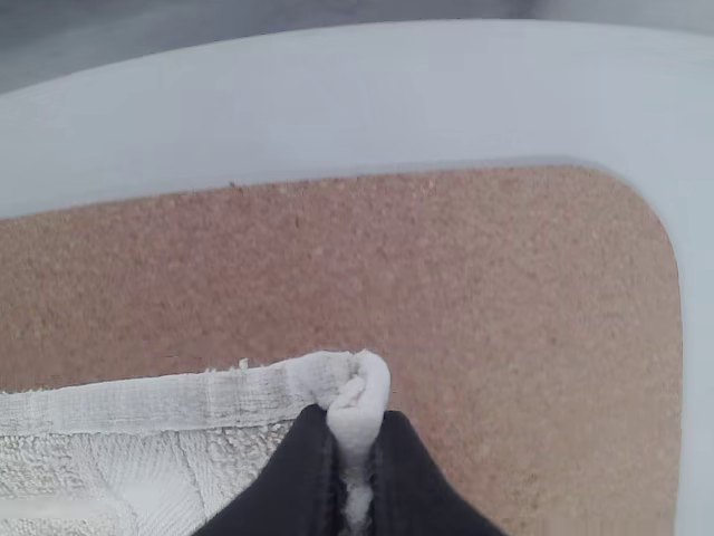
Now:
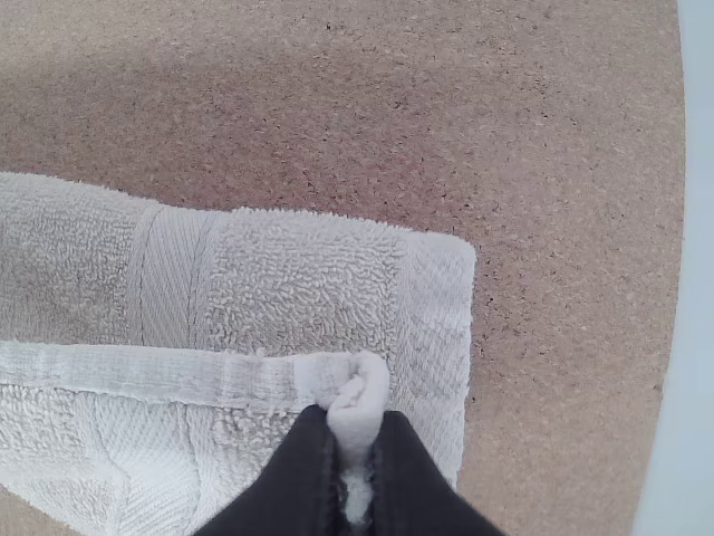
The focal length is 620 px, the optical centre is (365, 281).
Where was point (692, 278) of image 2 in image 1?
out of view
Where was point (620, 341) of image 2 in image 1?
out of view
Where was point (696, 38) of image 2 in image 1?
[696, 437]
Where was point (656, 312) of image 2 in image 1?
out of view
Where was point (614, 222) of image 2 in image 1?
out of view
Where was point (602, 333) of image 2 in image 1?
out of view
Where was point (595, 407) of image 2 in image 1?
out of view
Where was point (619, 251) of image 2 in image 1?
out of view
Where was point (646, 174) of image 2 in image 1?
out of view
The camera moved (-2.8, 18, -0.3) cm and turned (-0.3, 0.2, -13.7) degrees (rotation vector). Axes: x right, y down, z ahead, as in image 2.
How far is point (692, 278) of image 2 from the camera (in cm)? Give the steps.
In image 1: out of view, so can't triangulate
Depth ≈ 18.5 cm
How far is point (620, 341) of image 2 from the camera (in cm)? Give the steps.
In image 1: out of view, so can't triangulate
Depth ≈ 18.3 cm
